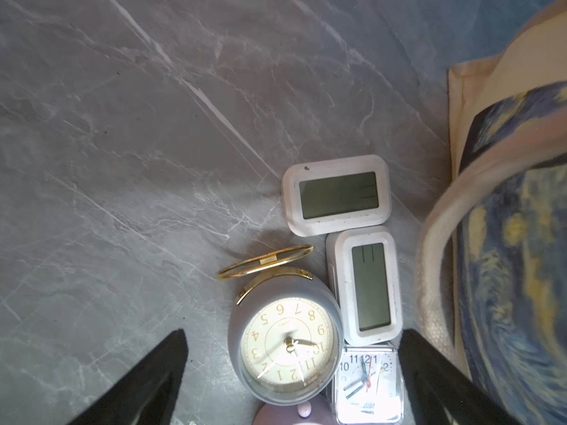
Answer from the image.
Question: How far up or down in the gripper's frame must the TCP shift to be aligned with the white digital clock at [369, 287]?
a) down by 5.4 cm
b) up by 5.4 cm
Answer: a) down by 5.4 cm

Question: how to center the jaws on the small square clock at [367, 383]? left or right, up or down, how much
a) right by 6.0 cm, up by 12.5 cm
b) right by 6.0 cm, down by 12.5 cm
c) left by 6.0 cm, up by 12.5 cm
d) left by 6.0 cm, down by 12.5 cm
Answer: b) right by 6.0 cm, down by 12.5 cm

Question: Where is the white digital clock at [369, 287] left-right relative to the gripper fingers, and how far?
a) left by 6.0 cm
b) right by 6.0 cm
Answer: b) right by 6.0 cm

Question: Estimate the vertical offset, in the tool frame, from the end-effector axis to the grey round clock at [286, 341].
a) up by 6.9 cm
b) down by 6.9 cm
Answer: b) down by 6.9 cm

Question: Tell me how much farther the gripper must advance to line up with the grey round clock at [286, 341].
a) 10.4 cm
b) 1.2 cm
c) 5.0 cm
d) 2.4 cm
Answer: c) 5.0 cm

